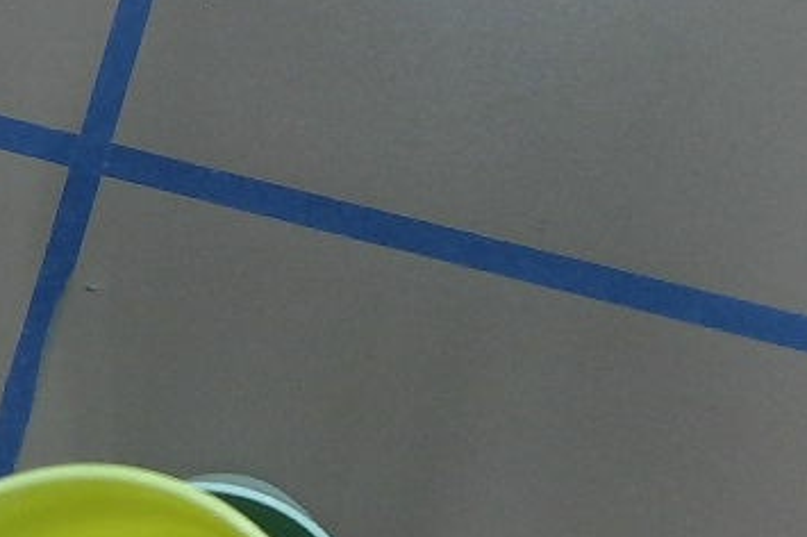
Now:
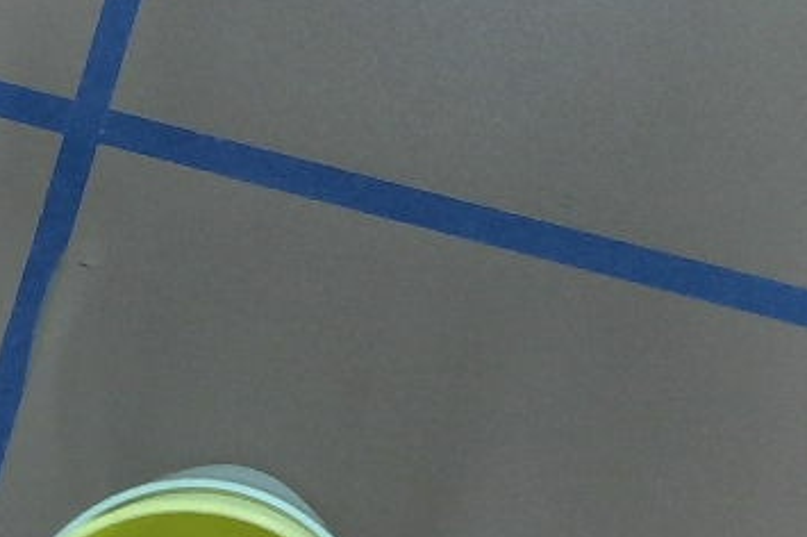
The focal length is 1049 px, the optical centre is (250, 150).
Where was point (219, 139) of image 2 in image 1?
[215, 171]
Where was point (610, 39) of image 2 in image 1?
[580, 75]
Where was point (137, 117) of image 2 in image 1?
[138, 150]
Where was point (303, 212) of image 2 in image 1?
[294, 238]
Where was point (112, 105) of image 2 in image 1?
[114, 140]
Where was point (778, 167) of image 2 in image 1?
[739, 193]
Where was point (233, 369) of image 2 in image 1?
[229, 387]
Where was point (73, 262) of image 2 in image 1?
[79, 287]
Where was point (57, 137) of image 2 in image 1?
[63, 170]
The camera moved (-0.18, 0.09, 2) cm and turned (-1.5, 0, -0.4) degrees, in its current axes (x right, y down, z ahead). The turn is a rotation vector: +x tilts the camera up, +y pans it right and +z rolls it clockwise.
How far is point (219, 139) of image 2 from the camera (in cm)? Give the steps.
Match in image 1: (215, 171)
Lens distortion: small
With the camera's turn undone = (215, 171) rotated by (1.5, 0, 0.4) degrees = (215, 143)
Disparity in x = 215 - 219 = -4 px, too small to triangulate
Depth ≈ 29.5 cm
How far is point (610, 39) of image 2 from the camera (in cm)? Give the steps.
Match in image 1: (580, 75)
Lens distortion: small
With the camera's turn undone = (580, 75) rotated by (1.5, 0, 0.4) degrees = (581, 50)
Disparity in x = 581 - 610 = -29 px
Pixels from centre = 581 - 250 = 331 px
Depth = (focal length × move right - pixels from centre × move ahead) / disparity = (1049 × (-0.18) - 331 × 2) / (-29) = (-188.82 - 662) / (-29) = -850.82 / (-29) = 29.3 cm
